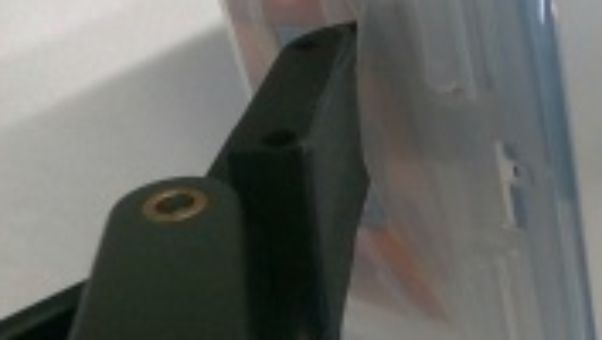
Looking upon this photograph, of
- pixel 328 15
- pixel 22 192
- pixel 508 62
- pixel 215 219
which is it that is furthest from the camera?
pixel 22 192

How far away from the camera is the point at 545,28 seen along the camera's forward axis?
0.096 m

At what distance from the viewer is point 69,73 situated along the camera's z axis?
0.162m

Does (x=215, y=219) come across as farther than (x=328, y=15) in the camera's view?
No

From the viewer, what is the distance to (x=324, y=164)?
0.296 ft

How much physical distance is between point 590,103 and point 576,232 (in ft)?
0.067

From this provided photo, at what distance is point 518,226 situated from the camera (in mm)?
112

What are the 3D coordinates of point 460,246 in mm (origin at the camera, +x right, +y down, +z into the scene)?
(28, 13, 126)

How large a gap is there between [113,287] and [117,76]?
0.339 feet

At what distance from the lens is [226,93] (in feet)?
0.569

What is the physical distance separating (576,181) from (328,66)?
0.042 m

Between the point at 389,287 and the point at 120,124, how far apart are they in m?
0.064

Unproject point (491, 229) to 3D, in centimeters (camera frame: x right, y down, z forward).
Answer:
(3.1, 1.0, 11.6)

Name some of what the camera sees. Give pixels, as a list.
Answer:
- blue-sealed lid (586, 35)

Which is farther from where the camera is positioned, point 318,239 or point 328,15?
point 328,15

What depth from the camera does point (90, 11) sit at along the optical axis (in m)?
0.169

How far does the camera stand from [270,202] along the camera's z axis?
0.277ft

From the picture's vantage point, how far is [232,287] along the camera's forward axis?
0.068m
